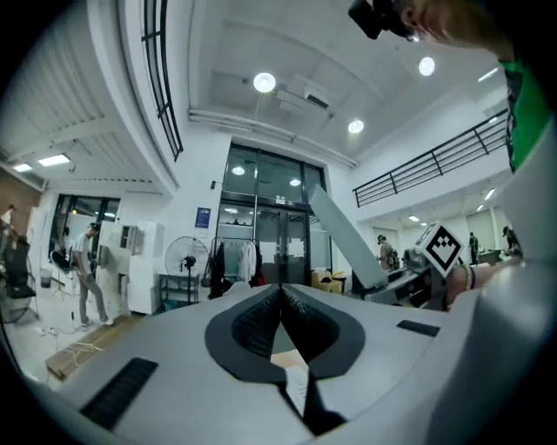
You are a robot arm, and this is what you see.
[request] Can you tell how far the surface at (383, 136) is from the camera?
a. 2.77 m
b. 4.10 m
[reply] b.
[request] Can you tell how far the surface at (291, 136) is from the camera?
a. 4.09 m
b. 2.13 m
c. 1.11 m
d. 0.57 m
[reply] a.
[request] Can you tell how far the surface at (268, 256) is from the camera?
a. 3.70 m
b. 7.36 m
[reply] a.
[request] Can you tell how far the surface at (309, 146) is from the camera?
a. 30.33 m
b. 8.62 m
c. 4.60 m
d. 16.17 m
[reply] c.
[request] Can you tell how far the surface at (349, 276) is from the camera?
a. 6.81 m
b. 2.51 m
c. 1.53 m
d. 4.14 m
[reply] d.
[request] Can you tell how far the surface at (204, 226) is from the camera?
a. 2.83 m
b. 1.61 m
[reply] a.
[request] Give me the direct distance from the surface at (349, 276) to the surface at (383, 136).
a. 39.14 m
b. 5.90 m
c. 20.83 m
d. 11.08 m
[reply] b.
